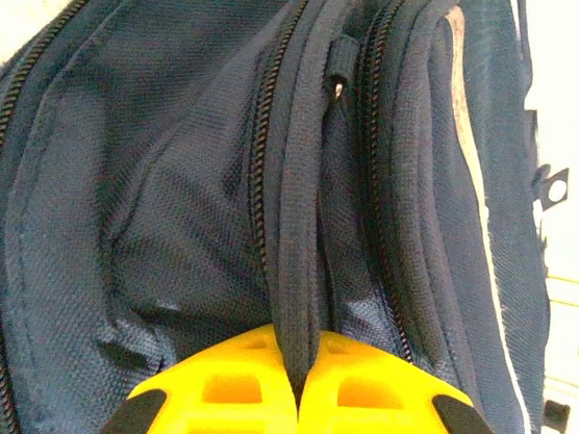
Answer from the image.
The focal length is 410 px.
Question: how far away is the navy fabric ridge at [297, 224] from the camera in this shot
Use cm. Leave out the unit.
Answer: 7.4

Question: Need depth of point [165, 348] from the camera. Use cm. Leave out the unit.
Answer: 9.1

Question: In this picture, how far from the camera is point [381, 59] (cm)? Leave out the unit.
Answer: 8.5

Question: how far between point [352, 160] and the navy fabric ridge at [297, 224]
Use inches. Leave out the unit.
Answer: 1.0

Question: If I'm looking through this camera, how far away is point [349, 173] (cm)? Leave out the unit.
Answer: 9.0

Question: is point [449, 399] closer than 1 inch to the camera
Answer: Nope.

